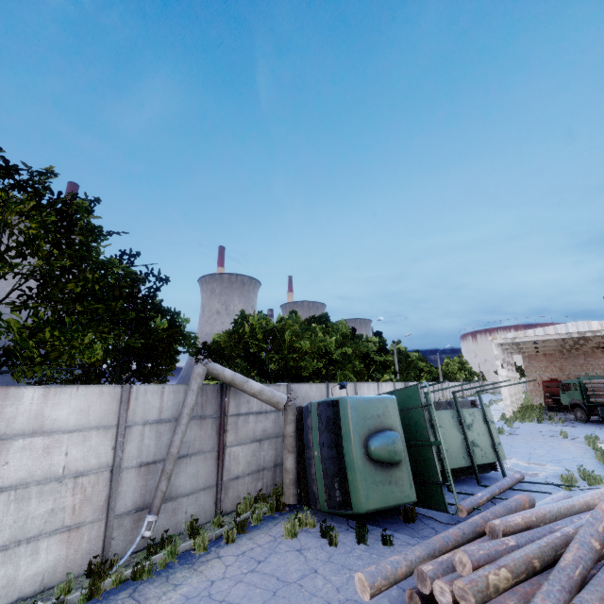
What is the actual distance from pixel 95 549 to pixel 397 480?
7.08 m

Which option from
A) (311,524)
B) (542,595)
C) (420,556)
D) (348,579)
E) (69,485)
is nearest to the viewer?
(542,595)

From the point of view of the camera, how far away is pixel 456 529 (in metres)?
5.88

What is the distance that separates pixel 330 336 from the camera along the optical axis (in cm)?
1873

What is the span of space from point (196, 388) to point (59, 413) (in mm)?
3038

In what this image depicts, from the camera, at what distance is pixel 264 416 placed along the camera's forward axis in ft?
34.6

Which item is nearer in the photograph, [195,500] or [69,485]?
[69,485]

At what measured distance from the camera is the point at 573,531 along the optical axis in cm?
569

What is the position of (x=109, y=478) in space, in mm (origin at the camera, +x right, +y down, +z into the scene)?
(-4355, 4012, 6848)

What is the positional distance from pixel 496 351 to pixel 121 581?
116 feet

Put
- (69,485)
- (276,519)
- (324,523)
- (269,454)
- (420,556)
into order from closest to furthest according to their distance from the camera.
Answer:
1. (420,556)
2. (69,485)
3. (324,523)
4. (276,519)
5. (269,454)

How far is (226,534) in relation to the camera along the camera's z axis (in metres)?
7.41

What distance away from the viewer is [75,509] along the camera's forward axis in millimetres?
6277

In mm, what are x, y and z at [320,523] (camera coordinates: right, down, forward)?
(459, 5525, 7539)

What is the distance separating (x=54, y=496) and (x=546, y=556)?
9.15m

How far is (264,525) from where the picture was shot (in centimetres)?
825

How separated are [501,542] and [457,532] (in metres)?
0.75

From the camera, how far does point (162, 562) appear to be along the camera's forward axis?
6.38 metres

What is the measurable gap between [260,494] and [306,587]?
4664 millimetres

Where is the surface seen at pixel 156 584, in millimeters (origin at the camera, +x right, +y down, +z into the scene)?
(-2821, 5469, 5844)

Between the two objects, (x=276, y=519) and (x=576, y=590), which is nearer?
(x=576, y=590)

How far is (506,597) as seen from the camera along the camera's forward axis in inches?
173

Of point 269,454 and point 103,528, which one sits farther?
point 269,454
